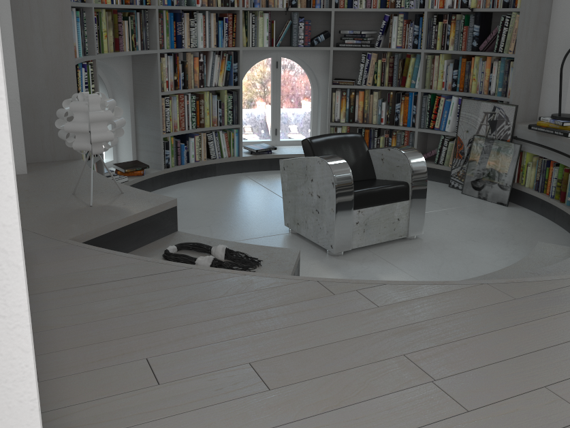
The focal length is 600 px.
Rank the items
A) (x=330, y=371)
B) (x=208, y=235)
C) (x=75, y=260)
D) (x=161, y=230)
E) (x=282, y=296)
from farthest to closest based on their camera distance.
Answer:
(x=208, y=235) → (x=161, y=230) → (x=75, y=260) → (x=282, y=296) → (x=330, y=371)

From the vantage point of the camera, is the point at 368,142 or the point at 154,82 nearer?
the point at 154,82

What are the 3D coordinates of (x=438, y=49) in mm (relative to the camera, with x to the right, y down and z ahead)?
(1466, -1575, 5772)

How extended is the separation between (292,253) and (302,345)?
3.67ft

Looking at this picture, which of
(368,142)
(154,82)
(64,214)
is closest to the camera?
(64,214)

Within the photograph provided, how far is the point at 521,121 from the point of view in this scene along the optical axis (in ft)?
17.8

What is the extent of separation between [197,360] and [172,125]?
4.33 metres

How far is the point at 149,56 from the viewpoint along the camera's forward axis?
211 inches

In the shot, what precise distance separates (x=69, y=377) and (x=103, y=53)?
3741mm

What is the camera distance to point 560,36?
5171mm

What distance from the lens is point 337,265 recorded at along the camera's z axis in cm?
402

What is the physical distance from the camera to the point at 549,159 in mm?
4956

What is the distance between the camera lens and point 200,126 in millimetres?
5918

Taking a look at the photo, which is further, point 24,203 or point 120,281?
point 24,203

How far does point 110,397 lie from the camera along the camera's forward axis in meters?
1.46

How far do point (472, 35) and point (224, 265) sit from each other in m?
4.00

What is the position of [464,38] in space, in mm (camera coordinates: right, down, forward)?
(1664, -1625, 5586)

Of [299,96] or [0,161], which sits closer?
[0,161]

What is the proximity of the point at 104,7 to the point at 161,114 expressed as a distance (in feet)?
3.84

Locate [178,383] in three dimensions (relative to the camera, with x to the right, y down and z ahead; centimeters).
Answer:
(-27, 42, 152)

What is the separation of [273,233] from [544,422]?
3239 millimetres

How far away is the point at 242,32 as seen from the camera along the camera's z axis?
19.4ft

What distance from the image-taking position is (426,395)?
4.93ft
